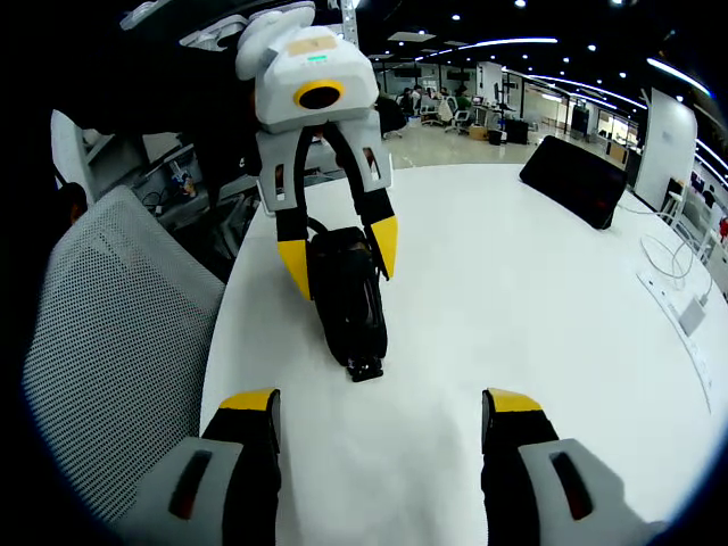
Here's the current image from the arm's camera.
Query: Range to point 561,395 (inches)? Tell me briefly.
Result: From the viewpoint of this photo, point 561,395 is 5.2 inches away.
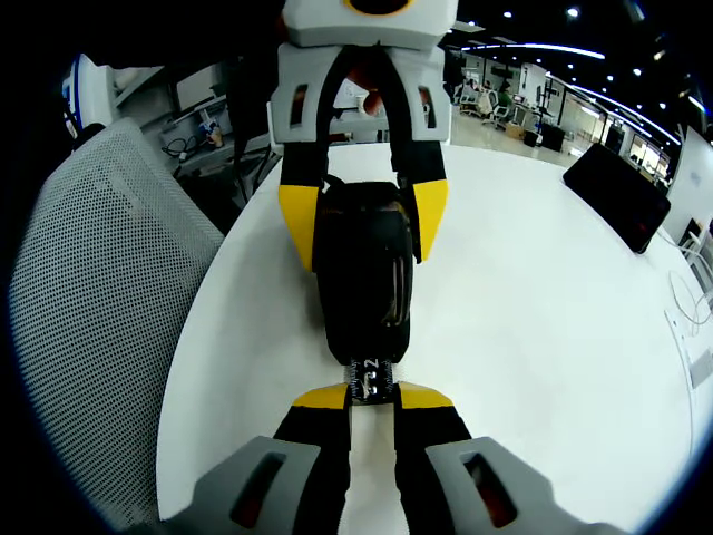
Query: Range to point 453,357 (inches)? Tell me briefly.
Result: From the viewpoint of this photo, point 453,357 is 5.3 inches away.
